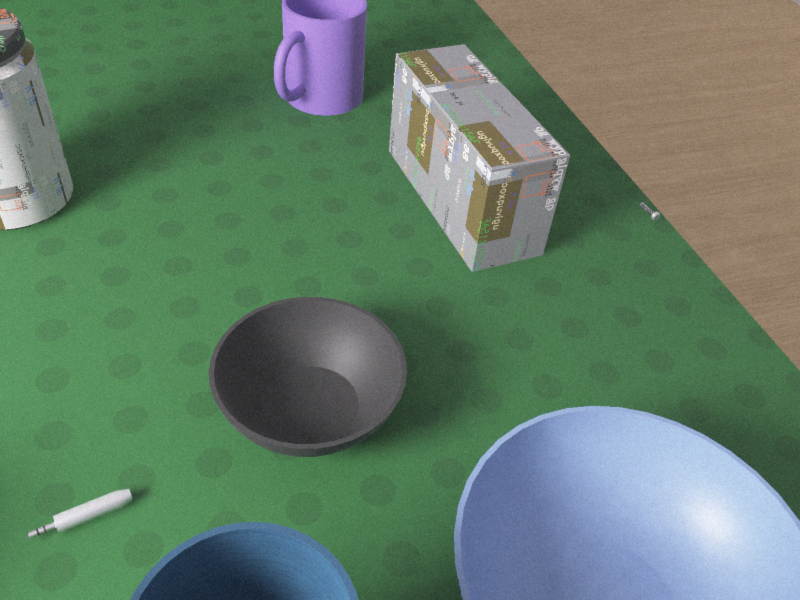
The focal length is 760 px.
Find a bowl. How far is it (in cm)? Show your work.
Location: (307, 375)
Endpoints: (209, 377), (405, 377)
Apparent span = 405 - 209 = 196 px
True span: about 11.5 cm
Depth = focal length * true span / apparent span = 760 * 11.5 / 196 = 44.6 cm
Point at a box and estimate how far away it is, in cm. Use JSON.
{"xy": [475, 156], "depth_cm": 53.2}
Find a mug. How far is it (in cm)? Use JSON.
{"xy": [322, 55], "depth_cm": 68.1}
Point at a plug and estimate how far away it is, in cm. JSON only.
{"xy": [86, 512], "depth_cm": 41.1}
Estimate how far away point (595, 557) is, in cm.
41.9
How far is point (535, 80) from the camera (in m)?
0.80
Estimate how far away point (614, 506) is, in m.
0.43
